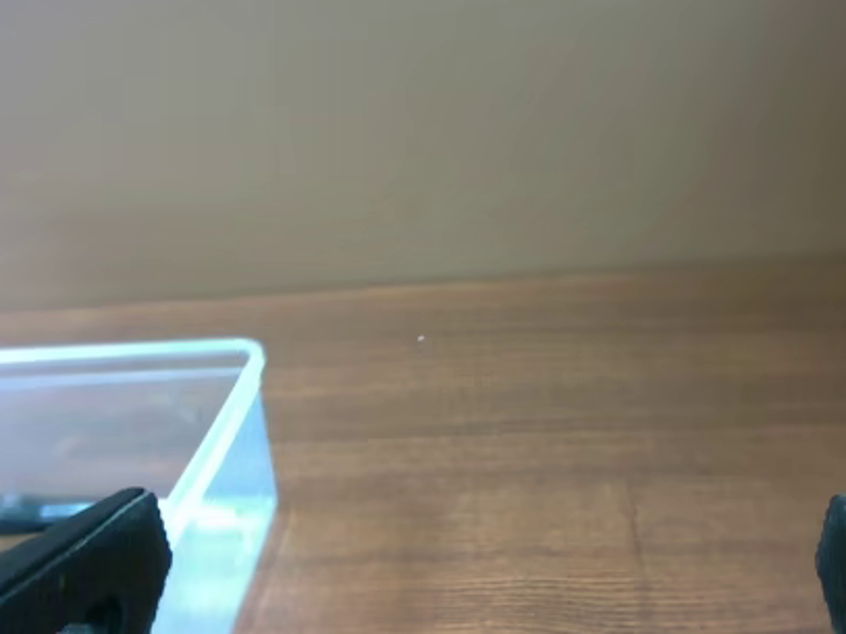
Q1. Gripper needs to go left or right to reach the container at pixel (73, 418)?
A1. left

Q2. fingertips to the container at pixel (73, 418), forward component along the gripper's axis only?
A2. 22 cm

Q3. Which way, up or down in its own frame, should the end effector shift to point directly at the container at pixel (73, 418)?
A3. down

